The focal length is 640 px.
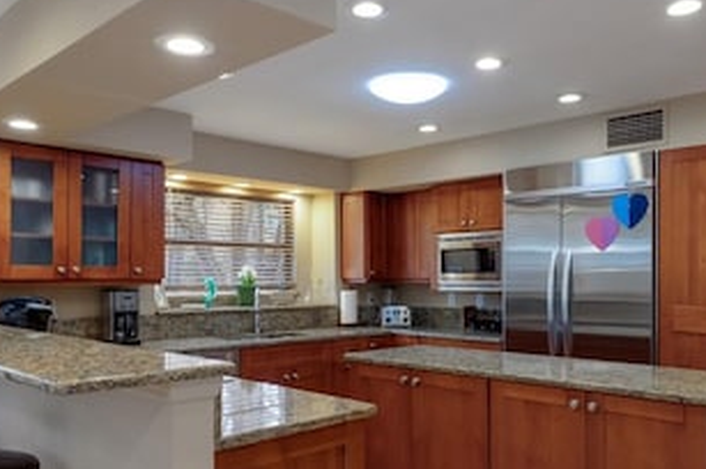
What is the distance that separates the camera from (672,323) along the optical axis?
12.4ft

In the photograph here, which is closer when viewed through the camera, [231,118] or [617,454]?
[617,454]

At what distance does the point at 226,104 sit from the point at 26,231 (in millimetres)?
1386

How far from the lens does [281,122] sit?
4.51 m

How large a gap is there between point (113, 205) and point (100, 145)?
0.40m

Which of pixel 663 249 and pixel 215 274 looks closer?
pixel 663 249

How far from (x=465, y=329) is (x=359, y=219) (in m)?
1.34

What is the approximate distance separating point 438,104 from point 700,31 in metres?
1.61

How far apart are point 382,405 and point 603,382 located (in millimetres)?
1180

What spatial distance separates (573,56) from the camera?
318cm

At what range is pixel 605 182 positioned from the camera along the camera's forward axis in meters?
4.14

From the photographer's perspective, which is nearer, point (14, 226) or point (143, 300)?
point (14, 226)

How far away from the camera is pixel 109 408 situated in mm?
1833

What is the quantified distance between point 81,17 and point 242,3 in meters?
0.63

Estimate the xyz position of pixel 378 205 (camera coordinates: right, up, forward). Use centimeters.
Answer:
(24, 25, 583)

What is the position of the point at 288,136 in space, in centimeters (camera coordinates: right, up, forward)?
(-49, 73, 494)

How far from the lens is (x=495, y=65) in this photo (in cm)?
331

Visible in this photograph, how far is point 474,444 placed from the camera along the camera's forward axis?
2.85 metres

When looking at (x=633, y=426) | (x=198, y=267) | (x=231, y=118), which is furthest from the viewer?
(x=198, y=267)

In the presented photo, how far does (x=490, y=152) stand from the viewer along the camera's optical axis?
489 centimetres

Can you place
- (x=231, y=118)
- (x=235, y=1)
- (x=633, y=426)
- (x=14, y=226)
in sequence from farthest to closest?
(x=231, y=118), (x=14, y=226), (x=633, y=426), (x=235, y=1)

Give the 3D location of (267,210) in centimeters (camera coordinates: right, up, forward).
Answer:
(-76, 20, 576)

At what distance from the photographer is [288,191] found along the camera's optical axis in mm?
5778
